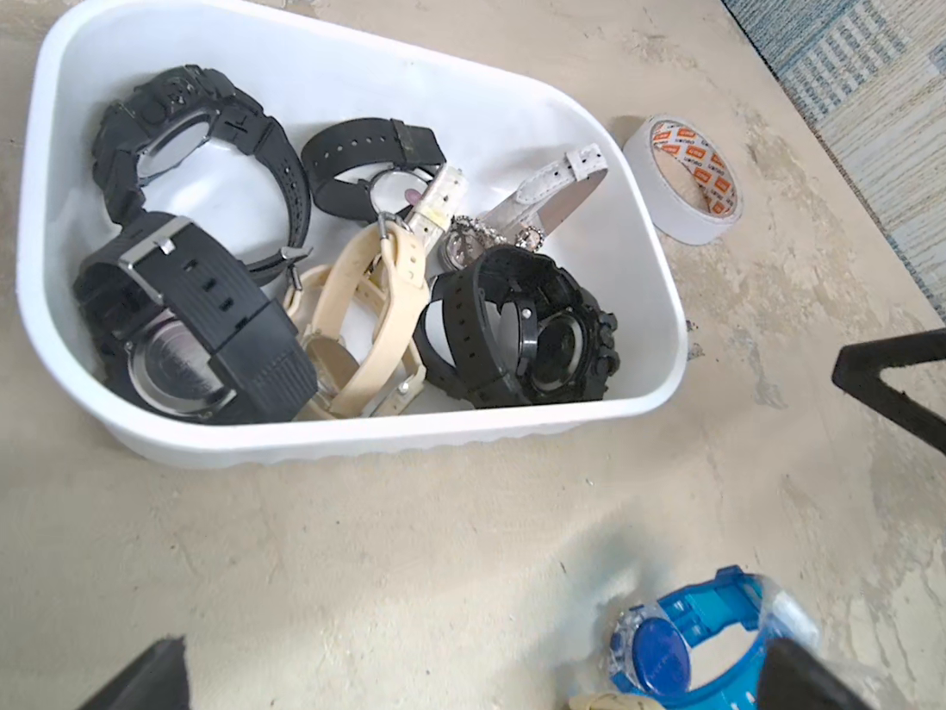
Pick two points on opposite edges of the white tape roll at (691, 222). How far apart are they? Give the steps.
Physical size ≈ 9.4 cm
Edge pixels: (656, 116), (712, 241)
Size in pixels = √((712 − 656)² + (241 − 116)²) = 137 px
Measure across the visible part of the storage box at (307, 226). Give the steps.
Physical size ≈ 24.2 cm
Edge pixels: (19, 226), (650, 226)
Size in pixels = 650 − 19 = 631 px
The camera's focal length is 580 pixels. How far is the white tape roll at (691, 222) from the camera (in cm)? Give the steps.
Depth = focal length × physical size ÷ size in pixels = 580 × 9.4 ÷ 137 = 39.8 cm
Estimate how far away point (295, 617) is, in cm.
19.7
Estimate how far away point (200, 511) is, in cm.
19.8
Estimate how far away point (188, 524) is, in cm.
19.5
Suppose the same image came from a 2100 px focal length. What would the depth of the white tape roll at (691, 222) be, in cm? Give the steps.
Depth = focal length × physical size ÷ size in pixels = 2100 × 9.4 ÷ 137 = 144.1 cm
